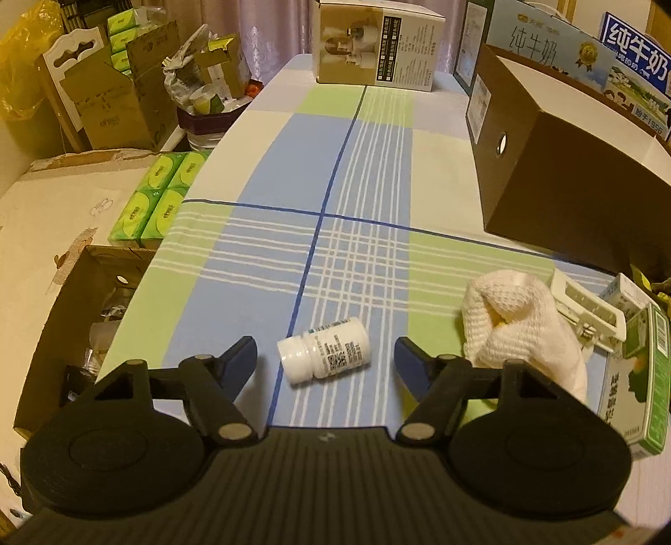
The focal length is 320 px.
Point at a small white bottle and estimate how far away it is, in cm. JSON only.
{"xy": [331, 349], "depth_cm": 15.7}
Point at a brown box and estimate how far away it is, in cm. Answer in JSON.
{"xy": [574, 178], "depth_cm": 17.4}
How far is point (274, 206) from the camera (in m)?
0.26
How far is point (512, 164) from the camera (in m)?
0.20
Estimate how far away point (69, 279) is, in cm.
37.3
